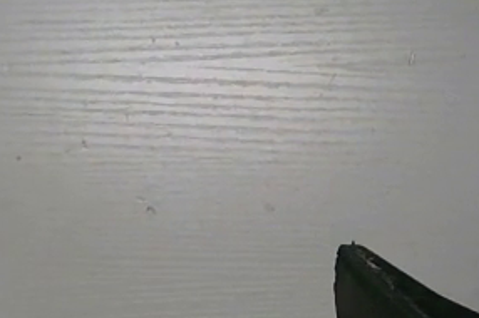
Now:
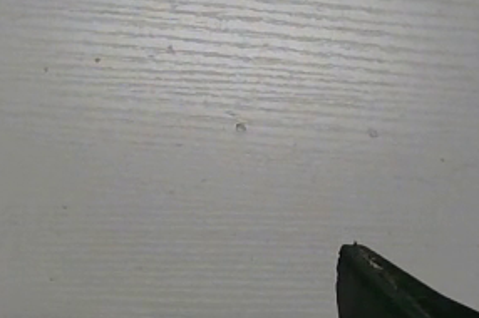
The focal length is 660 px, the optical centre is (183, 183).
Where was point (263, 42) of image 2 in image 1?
[168, 133]
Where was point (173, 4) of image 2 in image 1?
[85, 104]
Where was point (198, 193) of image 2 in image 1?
[118, 272]
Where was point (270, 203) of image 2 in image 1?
[183, 276]
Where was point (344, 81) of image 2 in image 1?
[242, 162]
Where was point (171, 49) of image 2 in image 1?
[86, 145]
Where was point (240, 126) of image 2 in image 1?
[152, 209]
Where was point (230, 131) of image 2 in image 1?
[143, 214]
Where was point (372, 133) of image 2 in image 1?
[270, 207]
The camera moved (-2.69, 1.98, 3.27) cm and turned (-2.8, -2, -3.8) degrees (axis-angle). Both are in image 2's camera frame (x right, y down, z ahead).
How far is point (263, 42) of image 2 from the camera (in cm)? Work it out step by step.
In image 1: (168, 133)
Lens distortion: small
Corrected for the turn = (168, 133) rotated by (2.8, 2, 3.8) degrees = (195, 100)
Parallax in x = 195 - 263 = -68 px
Pixels from centre = 195 - 183 = 12 px
Depth = (focal length * move right - pixels from centre * move ahead) / parallax = (660 * (-2.69) - 12 * 3.27) / (-68) = (-1775.4 - 39.24) / (-68) = -1814.64 / (-68) = 26.7 cm
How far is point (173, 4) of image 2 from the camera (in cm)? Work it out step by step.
In image 1: (85, 104)
Lens distortion: small
Corrected for the turn = (85, 104) rotated by (2.8, 2, 3.8) degrees = (114, 66)
Parallax in y = 66 - 4 = 62 px
Pixels from centre = 66 - 183 = -117 px
Depth = (focal length * move down - pixels from centre * move ahead) / parallax = (660 * 1.98 - (-117) * 3.27) / 62 = (1306.8 - (-382.59)) / 62 = 1689.39 / 62 = 27.2 cm
